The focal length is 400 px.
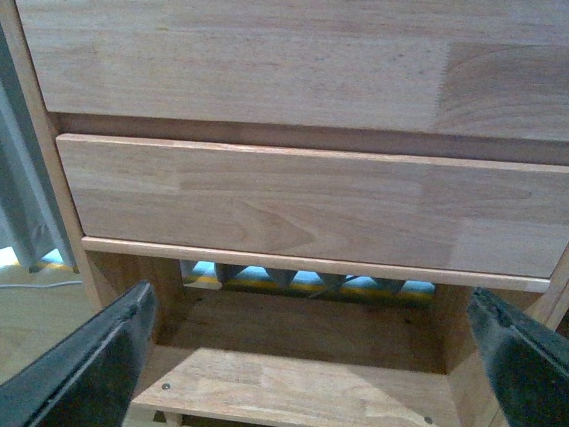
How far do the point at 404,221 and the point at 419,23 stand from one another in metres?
0.19

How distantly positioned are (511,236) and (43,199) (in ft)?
3.18

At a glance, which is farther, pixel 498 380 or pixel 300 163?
pixel 300 163

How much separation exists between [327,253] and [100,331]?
1.266 ft

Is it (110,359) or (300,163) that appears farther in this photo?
(300,163)

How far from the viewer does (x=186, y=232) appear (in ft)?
1.51

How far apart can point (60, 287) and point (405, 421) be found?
2.936 feet

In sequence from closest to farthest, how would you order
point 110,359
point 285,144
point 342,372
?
point 110,359 → point 285,144 → point 342,372

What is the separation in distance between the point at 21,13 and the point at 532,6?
42.9 cm

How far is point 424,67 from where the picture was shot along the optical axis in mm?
337

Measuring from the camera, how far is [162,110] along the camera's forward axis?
383 mm

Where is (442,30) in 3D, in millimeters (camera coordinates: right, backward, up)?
(126, -321, 146)

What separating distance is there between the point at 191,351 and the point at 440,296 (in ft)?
1.64

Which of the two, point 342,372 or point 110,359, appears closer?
point 110,359

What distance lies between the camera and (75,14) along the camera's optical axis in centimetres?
34.5

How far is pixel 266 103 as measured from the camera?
0.37 meters

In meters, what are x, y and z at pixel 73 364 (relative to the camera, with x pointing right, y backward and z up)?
(-0.037, -0.069, -0.027)

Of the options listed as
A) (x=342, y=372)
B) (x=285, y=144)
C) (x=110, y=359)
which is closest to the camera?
(x=110, y=359)

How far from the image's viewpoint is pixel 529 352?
8.1 cm

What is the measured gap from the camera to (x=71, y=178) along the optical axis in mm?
437

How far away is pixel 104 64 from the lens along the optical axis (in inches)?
14.38

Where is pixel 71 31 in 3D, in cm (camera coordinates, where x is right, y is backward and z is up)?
(-19.3, -35.3, 16.5)

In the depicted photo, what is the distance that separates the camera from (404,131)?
0.37 metres
